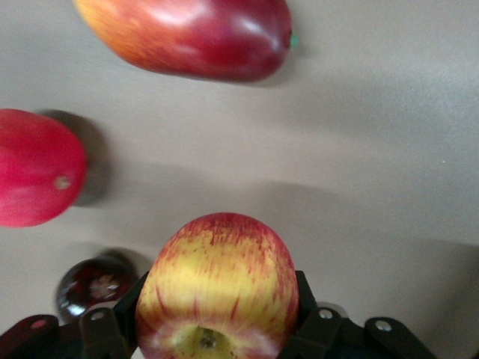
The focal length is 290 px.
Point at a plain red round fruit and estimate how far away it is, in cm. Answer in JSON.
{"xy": [34, 168], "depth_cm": 16.6}
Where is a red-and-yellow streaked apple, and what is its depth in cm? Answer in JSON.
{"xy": [217, 280], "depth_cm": 10.9}
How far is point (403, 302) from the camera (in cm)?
23.9
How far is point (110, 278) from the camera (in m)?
0.213
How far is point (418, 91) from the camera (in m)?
0.186
